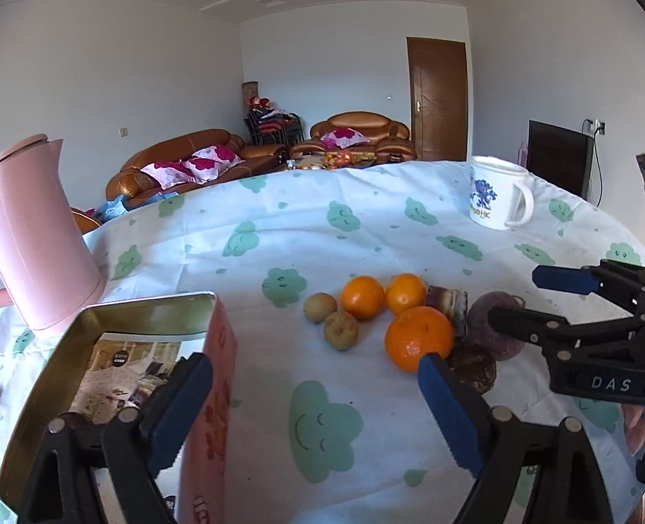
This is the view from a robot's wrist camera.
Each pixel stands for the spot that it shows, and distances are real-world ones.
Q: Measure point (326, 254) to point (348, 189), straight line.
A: Somewhere around 0.146 m.
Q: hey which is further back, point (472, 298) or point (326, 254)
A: That's point (326, 254).
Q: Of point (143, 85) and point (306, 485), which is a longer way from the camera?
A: That would be point (143, 85).
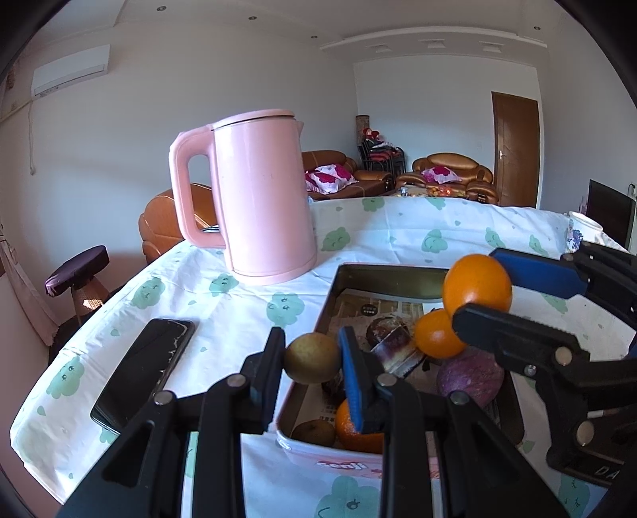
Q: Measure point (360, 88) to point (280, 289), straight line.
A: Somewhere around 4.971 m.
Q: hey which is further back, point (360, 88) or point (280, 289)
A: That's point (360, 88).
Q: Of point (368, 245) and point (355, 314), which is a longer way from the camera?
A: That would be point (368, 245).
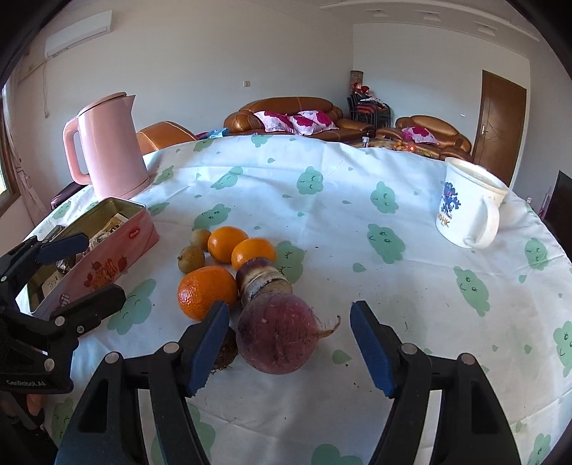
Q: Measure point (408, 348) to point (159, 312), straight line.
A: Somewhere around 0.185 m.
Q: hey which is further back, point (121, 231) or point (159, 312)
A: That's point (121, 231).
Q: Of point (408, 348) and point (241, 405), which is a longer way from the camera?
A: That would be point (241, 405).
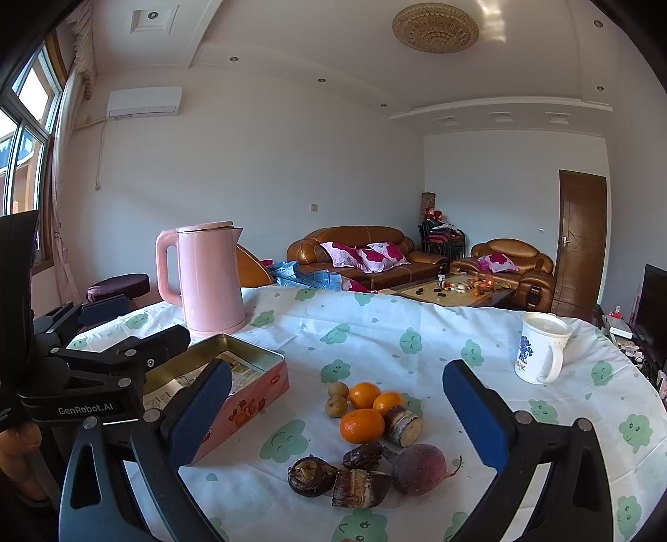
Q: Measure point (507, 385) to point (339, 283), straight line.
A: Somewhere around 1.471 m.
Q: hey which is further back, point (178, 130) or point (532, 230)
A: That's point (532, 230).
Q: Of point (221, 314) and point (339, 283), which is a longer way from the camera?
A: That would be point (339, 283).
